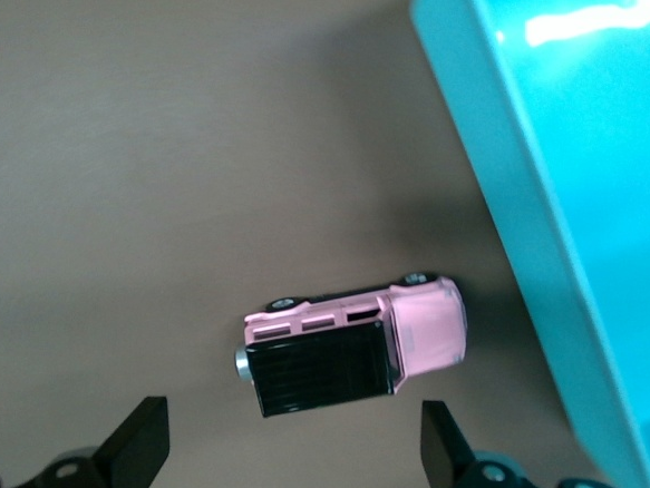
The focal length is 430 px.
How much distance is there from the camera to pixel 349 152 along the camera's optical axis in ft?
0.821

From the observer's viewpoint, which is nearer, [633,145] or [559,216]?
[559,216]

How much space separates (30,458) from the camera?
11.08 inches

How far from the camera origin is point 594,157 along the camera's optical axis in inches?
9.82

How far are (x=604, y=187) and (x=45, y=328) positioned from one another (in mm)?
351

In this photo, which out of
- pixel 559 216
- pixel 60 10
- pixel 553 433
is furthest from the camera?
pixel 553 433

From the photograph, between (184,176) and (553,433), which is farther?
(553,433)

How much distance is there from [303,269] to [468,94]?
132 mm

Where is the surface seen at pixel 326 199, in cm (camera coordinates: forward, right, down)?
(25.5, 0.1, -2.6)

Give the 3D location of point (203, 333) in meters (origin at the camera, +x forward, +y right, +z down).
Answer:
(0.268, -0.076, 0.056)

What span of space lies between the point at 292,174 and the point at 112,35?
0.408 feet

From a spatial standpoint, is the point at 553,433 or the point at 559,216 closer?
the point at 559,216

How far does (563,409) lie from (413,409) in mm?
100

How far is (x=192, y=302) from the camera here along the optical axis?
0.868 feet

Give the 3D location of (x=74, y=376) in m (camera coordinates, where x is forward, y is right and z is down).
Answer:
(0.272, -0.160, 0.084)

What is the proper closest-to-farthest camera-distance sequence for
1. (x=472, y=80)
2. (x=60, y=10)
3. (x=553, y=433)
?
1. (x=472, y=80)
2. (x=60, y=10)
3. (x=553, y=433)

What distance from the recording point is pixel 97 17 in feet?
0.774

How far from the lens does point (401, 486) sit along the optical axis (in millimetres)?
288

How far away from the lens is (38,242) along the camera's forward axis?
25.7 centimetres

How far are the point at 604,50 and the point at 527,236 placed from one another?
4.82 inches

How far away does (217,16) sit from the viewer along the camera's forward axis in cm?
23.7

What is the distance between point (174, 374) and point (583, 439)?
10.26 inches

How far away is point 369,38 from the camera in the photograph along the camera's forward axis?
239mm
